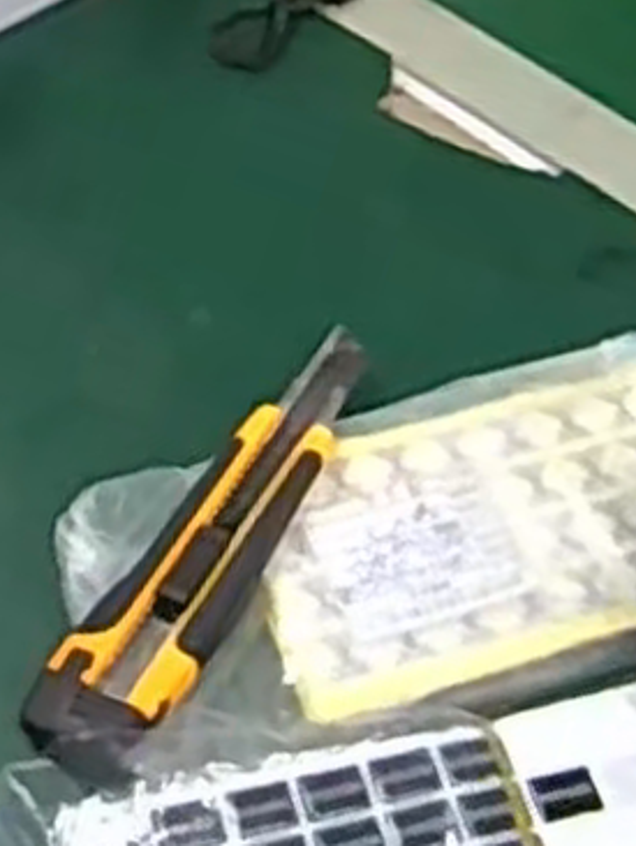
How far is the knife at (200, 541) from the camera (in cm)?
54.3
